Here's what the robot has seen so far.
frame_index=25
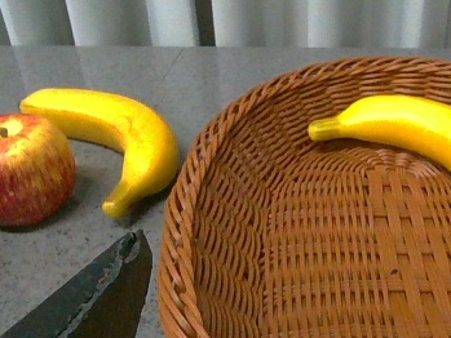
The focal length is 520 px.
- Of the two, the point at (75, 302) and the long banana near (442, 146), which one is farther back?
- the long banana near (442, 146)
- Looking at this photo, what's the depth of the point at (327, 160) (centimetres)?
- roughly 37.4 centimetres
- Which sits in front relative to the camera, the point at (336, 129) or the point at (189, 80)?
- the point at (336, 129)
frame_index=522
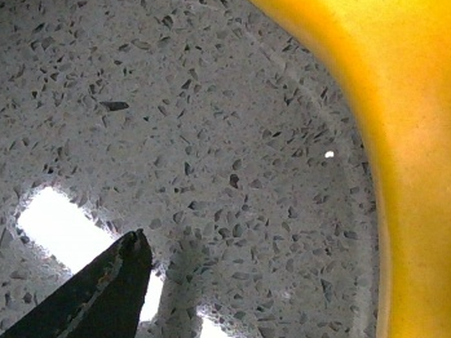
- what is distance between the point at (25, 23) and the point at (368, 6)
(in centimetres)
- roughly 9.2 centimetres
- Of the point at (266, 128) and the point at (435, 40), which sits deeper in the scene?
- the point at (266, 128)
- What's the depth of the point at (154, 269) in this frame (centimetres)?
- roughly 12.1 centimetres
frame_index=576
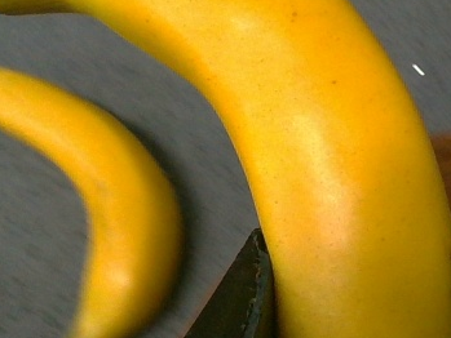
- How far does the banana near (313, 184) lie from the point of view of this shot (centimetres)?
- roughly 8.1 centimetres
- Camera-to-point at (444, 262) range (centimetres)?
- roughly 8.1 centimetres
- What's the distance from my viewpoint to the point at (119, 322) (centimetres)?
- roughly 24.1 centimetres
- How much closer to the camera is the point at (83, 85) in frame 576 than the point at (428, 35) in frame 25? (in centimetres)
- 24.1 centimetres
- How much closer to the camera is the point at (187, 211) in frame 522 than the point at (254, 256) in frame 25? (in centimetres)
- 17.6 centimetres
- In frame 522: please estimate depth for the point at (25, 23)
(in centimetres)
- roughly 13.9 centimetres
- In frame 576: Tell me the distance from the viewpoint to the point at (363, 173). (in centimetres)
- roughly 7.9 centimetres
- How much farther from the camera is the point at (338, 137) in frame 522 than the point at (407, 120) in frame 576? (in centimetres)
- 3.6 centimetres
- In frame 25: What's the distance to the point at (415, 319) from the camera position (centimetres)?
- roughly 25.6 centimetres
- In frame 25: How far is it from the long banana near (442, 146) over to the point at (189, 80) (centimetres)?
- roughly 29.2 centimetres
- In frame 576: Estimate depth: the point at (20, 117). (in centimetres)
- roughly 30.6 centimetres
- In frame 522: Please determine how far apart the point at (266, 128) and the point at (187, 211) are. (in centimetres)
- roughly 2.7 centimetres
